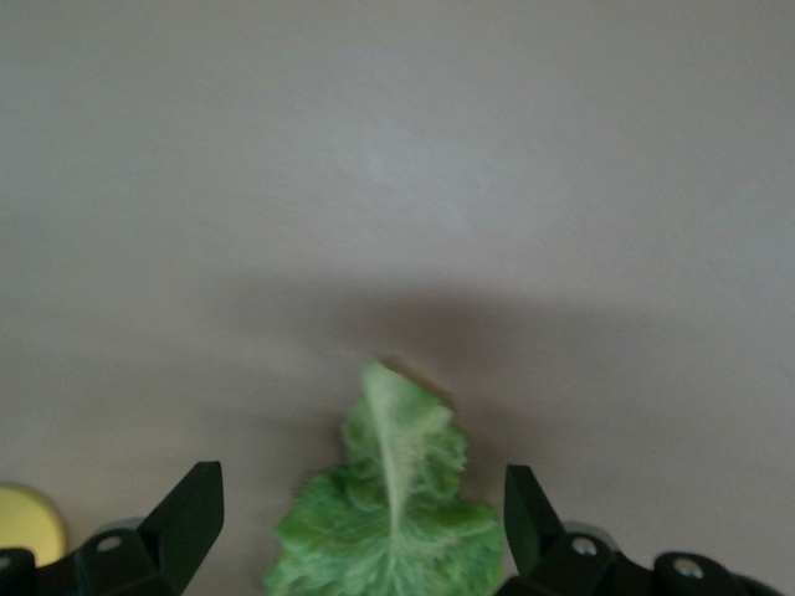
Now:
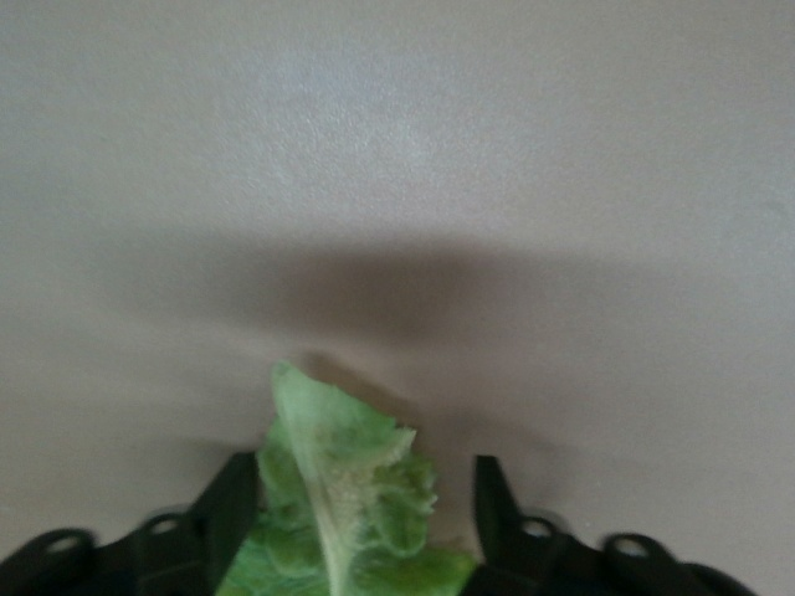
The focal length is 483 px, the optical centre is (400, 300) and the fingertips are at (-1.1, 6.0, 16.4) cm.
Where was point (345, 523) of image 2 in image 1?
[404, 471]
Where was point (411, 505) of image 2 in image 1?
[448, 463]
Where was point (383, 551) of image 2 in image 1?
[428, 495]
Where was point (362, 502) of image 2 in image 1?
[415, 457]
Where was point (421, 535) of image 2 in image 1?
[454, 485]
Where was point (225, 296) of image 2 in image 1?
[326, 315]
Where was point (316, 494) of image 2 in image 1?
[386, 449]
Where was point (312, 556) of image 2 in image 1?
[378, 497]
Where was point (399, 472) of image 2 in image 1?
[441, 439]
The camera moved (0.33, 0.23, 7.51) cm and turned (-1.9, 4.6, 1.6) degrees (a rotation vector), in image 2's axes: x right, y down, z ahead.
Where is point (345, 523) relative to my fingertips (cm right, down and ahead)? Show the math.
In image 1: (404, 471)
Lens distortion: small
With the camera's turn undone = (404, 471) rotated by (1.9, -4.6, -1.6) degrees = (370, 454)
Shift in y = 454 - 523 = -69 px
Pixels from centre = 454 - 300 = 154 px
Depth = (focal length · move down - pixels from centre · move ahead) / shift = (483 · 0.23 - 154 · 7.51) / (-69) = (111.09 - 1156.54) / (-69) = -1045.45 / (-69) = 15.2 cm
Right of the camera = (x - centre x) · depth / focal length = (345 - 400) · 15.2 / 483 = -1.7 cm
Down from the camera = (y - centre y) · depth / focal length = (523 - 300) · 15.2 / 483 = 7.0 cm
Offset = (right, down, depth) - fingertips = (-1.7, 7.0, 15.2) - (-1.1, 6.0, 16.4) = (-0.6, 1.0, -1.2) cm
Between the fingers? yes
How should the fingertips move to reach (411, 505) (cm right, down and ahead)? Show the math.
In image 1: (448, 463)
Lens distortion: small
With the camera's turn undone = (448, 463) rotated by (1.9, -4.6, -1.6) degrees = (413, 444)
Shift in y = 444 - 505 = -61 px
Pixels from centre = 444 - 300 = 144 px
Depth = (focal length · move down - pixels from centre · move ahead) / shift = (483 · 0.23 - 144 · 7.51) / (-61) = (111.09 - 1081.44) / (-61) = -970.35 / (-61) = 15.9 cm
Right of the camera = (x - centre x) · depth / focal length = (411 - 400) · 15.9 / 483 = 0.4 cm
Down from the camera = (y - centre y) · depth / focal length = (505 - 300) · 15.9 / 483 = 6.7 cm
Offset = (right, down, depth) - fingertips = (0.4, 6.7, 15.9) - (-1.1, 6.0, 16.4) = (1.5, 0.7, -0.5) cm
Between the fingers? yes
